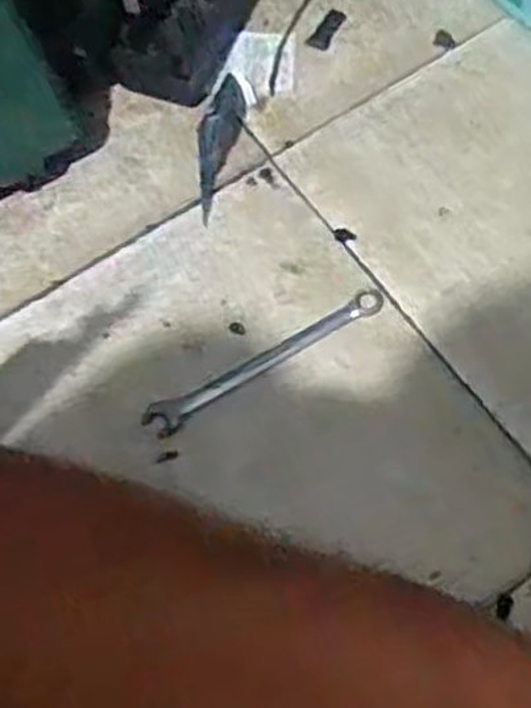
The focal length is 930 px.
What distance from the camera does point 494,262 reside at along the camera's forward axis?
2.418 ft

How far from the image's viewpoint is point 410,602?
0.286 meters

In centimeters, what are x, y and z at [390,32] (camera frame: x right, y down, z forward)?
(11.6, -30.1, 84.5)

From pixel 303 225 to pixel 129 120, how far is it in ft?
0.619

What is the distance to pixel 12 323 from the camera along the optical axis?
766 mm

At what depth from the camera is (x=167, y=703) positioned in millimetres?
291

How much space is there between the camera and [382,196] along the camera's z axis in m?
0.782

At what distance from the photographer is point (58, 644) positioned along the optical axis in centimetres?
28.3

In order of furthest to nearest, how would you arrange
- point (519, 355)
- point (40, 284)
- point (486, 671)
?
point (40, 284), point (519, 355), point (486, 671)

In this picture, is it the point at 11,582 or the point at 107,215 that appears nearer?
the point at 11,582

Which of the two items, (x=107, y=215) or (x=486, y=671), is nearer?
(x=486, y=671)

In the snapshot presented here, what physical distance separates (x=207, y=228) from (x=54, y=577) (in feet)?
1.756

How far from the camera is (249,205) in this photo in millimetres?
795

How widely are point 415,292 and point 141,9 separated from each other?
1.259ft

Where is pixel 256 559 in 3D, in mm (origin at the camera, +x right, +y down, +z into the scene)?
(-2, 61, 287)

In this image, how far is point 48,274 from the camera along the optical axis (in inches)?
30.74

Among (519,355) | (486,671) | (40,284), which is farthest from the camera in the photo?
(40,284)

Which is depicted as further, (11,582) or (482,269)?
(482,269)

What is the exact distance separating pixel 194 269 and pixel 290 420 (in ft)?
0.501

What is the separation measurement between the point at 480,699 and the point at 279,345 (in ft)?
1.555

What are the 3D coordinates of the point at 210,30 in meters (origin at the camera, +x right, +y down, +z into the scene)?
(-0.051, -0.297, 0.847)

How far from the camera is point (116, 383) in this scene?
72.6cm
